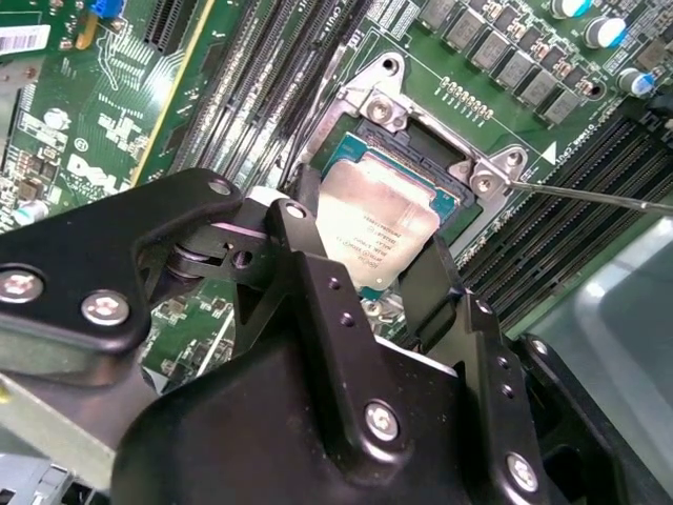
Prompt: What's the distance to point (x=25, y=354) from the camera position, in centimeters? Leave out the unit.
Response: 5.5

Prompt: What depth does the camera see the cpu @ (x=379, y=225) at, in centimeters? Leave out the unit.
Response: 14.5

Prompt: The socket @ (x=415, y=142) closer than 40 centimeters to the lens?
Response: yes

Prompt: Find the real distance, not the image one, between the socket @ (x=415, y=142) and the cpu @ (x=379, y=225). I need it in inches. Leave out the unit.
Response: 1.3

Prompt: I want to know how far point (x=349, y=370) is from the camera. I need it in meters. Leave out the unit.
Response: 0.067

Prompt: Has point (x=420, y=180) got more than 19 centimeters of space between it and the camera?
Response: no

